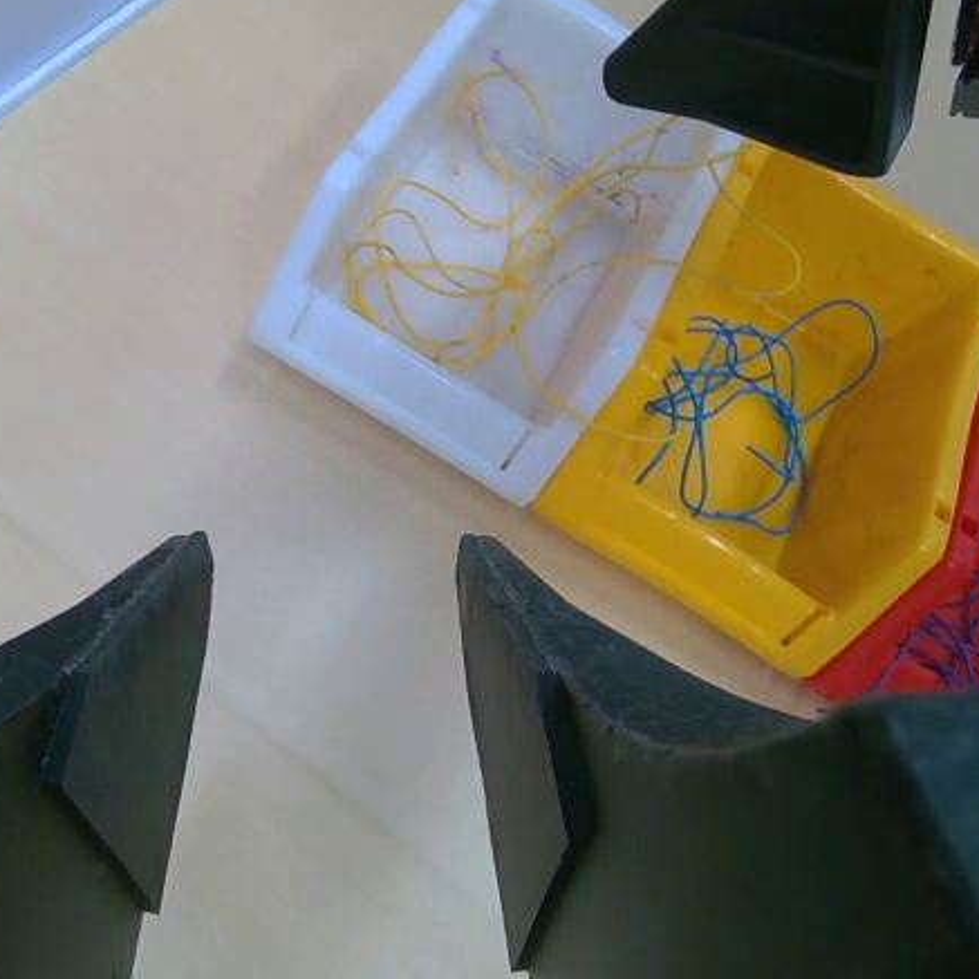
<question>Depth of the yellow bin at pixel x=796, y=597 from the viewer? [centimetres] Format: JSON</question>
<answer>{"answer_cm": 30.8}</answer>
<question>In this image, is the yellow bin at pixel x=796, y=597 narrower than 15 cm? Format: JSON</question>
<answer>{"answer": true}</answer>
